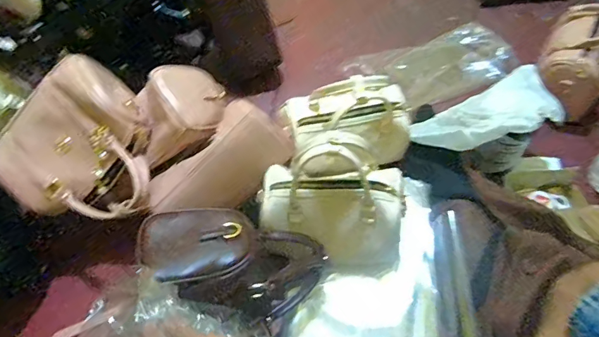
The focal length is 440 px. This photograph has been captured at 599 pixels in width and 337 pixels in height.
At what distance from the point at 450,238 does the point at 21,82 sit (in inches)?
32.75

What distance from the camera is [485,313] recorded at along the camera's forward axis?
2.078ft

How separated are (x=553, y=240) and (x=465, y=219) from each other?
0.14m

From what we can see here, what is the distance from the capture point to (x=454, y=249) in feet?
2.30

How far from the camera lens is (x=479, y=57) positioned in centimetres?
101.6

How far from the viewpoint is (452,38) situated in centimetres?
104.5

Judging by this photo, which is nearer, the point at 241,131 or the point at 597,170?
the point at 241,131

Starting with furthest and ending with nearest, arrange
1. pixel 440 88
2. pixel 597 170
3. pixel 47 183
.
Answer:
pixel 440 88
pixel 597 170
pixel 47 183

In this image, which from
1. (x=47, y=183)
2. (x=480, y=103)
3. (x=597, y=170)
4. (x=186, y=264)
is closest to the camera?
(x=186, y=264)

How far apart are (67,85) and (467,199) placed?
2.121 feet

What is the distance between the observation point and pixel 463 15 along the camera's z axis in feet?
4.02

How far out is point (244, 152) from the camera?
27.40 inches

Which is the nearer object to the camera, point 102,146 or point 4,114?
point 102,146

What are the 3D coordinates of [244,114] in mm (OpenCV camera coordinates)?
(-82, -83, 686)

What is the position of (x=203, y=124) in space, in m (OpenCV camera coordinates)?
(-0.147, -0.069, 0.708)

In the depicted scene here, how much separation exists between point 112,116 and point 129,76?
32.0 cm

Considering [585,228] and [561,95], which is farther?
[561,95]

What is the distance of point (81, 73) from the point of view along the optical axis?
2.238 feet

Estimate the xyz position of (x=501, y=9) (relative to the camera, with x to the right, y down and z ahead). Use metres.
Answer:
(0.556, -0.439, 1.163)

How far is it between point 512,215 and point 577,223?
12.5 cm

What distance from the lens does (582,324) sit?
1.570ft

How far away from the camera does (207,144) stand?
70.6 centimetres

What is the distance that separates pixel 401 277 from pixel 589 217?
1.145 ft
